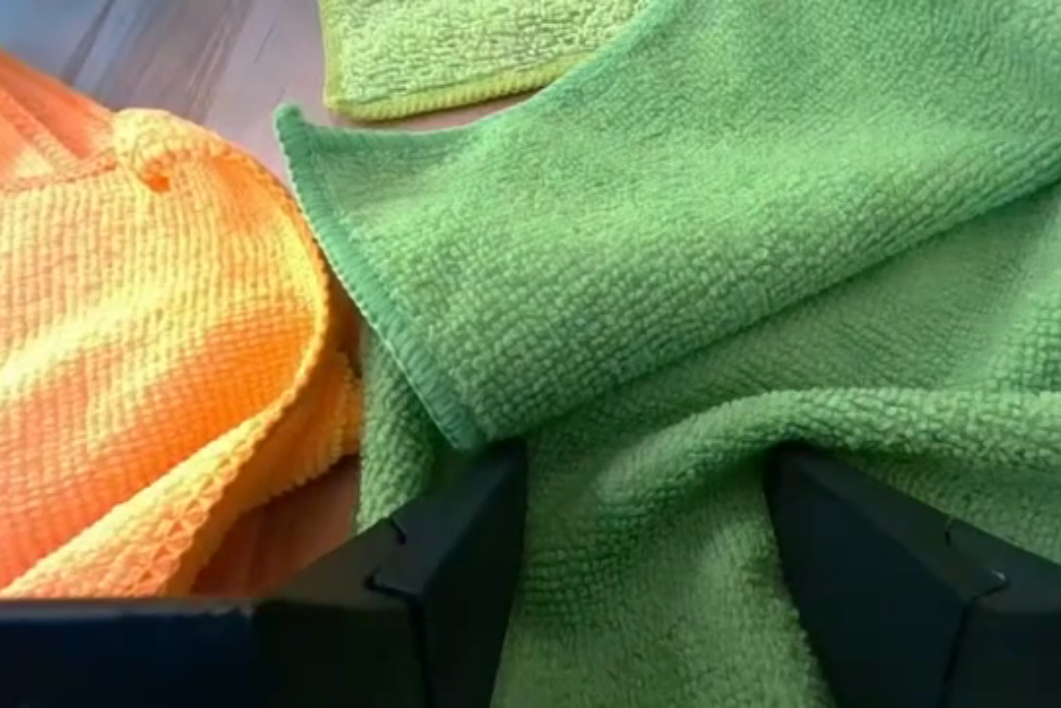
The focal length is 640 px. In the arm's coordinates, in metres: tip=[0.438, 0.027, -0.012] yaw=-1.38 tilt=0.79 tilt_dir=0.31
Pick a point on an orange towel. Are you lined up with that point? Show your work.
Orange towel: at (166, 384)
Spot straight below the gripper: (658, 470)
Error right in the image ≈ -0.073 m
Error up in the image ≈ 0.008 m
Image right, in the arm's axes = (cos(yaw), sin(yaw)) = (cos(-1.38), sin(-1.38)) = (0.190, -0.982)
Image up, in the arm's axes = (-sin(yaw), cos(yaw)) = (0.982, 0.190)
Move = error right · image right + error up · image up = -0.073 · (0.190, -0.982) + 0.008 · (0.982, 0.190) = (-0.006, 0.073) m
Target = tip + move = (0.438, 0.027) + (-0.006, 0.073) = (0.432, 0.100) m
Distance to move = √((-0.006)² + 0.073²) = 0.073 m
Lined up (within 0.02 m)? 0.073 ≥ 0.02, so no
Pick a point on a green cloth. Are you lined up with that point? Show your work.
Green cloth: at (837, 227)
Spot straight below the gripper: (658, 470)
Error right in the image ≈ 0.031 m
Error up in the image ≈ 0.034 m
Image right, in the arm's axes = (cos(yaw), sin(yaw)) = (cos(-1.38), sin(-1.38)) = (0.190, -0.982)
Image up, in the arm's axes = (-sin(yaw), cos(yaw)) = (0.982, 0.190)
Move = error right · image right + error up · image up = 0.031 · (0.190, -0.982) + 0.034 · (0.982, 0.190) = (0.039, -0.024) m
Target = tip + move = (0.438, 0.027) + (0.039, -0.024) = (0.477, 0.003) m
Distance to move = √(0.039² + (-0.024)²) = 0.046 m
Lined up (within 0.02 m)? 0.046 ≥ 0.02, so no
